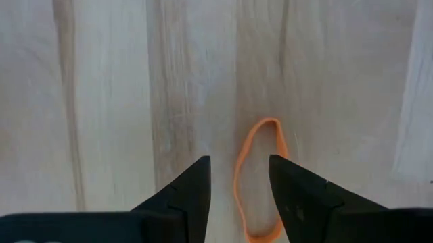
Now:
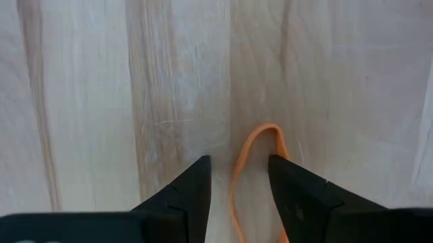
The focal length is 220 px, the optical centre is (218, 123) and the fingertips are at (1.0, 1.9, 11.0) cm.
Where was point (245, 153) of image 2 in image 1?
[247, 145]
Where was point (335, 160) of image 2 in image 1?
[325, 152]
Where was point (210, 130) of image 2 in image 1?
[218, 123]
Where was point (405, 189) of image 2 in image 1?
[387, 177]
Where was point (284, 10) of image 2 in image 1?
[282, 20]
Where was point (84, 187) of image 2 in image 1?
[106, 177]
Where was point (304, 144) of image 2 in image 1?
[299, 136]
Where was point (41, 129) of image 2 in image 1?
[70, 123]
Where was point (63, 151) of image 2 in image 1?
[89, 144]
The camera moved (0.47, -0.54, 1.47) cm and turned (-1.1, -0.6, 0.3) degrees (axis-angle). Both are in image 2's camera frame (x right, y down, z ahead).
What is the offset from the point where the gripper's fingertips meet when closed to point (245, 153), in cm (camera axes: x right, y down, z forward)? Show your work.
In image 1: (247, 145)
Lens distortion: small, but the point shifts too little to triangulate reliably
Estimated depth ≈ 10.3 cm
Right of the camera = (x − centre x) × depth ÷ focal length = (245 − 218) × 10.3 ÷ 220 = 1.3 cm
Down from the camera = (y − centre y) × depth ÷ focal length = (153 − 123) × 10.3 ÷ 220 = 1.4 cm
From the fingertips = (right, down, depth) − fingertips = (1.3, 1.4, 10.3) − (1.0, 1.9, 11.0) = (0.3, -0.5, -0.7) cm
Between the fingers? yes
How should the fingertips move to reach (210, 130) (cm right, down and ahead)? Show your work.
In image 1: (218, 123)
Lens distortion: small
Without the rotation = (218, 123) rotated by (1.1, 0.6, -0.3) degrees = (220, 119)
Disparity in y = 119 − 130 = -11 px
Pixels from centre = 119 − 123 = -4 px
Depth = (focal length × move down − pixels from centre × move ahead) ÷ disparity = (220 × (-0.54) − (-4) × 1.47) ÷ (-11) = (-118.8 − (-5.88)) ÷ (-11) = -112.92 ÷ (-11) = 10.3 cm
Right of the camera = (x − centre x) × depth ÷ focal length = (210 − 218) × 10.3 ÷ 220 = -0.4 cm
Down from the camera = (y − centre y) × depth ÷ focal length = (130 − 123) × 10.3 ÷ 220 = 0.3 cm
From the fingertips = (right, down, depth) − fingertips = (-0.4, 0.3, 10.3) − (1.0, 1.9, 11.0) = (-1.4, -1.6, -0.7) cm
Between the fingers? maybe
